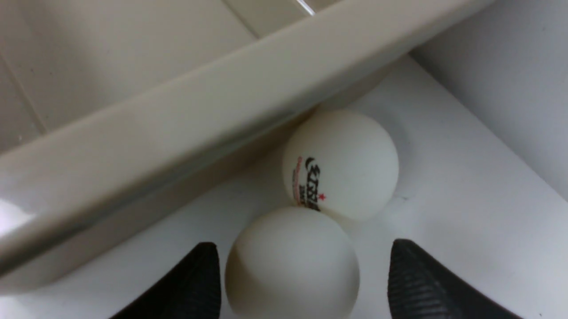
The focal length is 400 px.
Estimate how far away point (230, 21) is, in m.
0.186
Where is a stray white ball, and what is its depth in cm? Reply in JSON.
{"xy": [293, 264], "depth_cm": 10.4}
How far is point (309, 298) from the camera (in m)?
0.102
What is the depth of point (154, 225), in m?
0.140
